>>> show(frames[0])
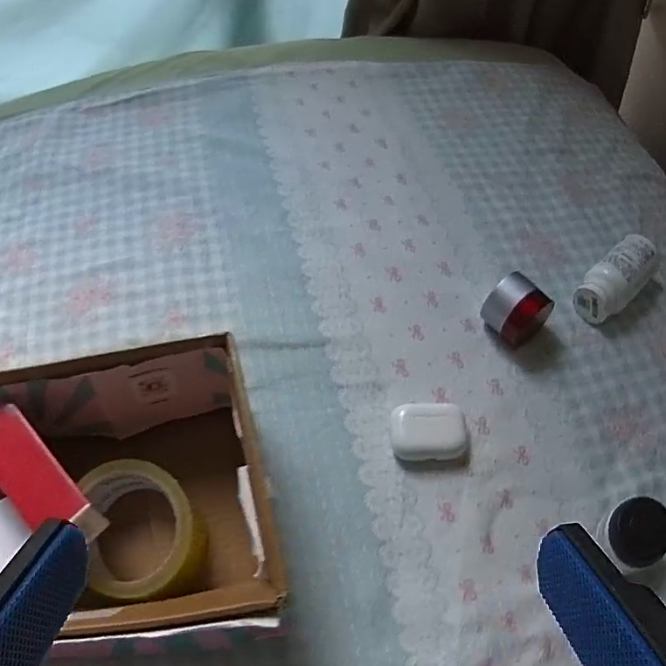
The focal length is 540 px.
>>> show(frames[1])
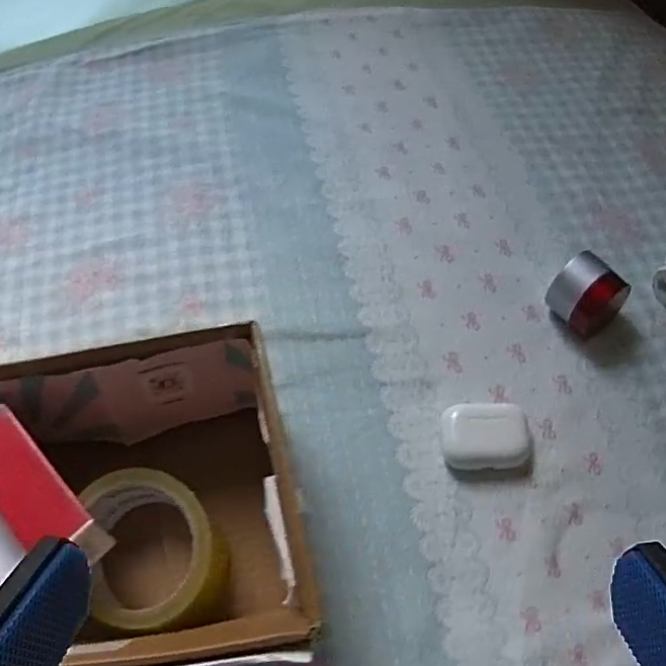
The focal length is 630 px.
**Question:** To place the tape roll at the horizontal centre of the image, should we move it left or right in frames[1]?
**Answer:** right

